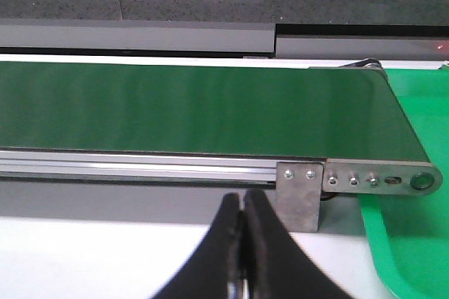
Q1. Question for the scene: gripper goes 6 cm ahead in its facing direction — is the green tray located at (436,249) still beyond it? (Y/N)
A1. Y

Q2. In this wrist-cam shot, should you move up or down to point straight at the green tray located at (436,249)?
A2. down

Q3. Would you say the green tray located at (436,249) is left or right of the gripper?
A3. right

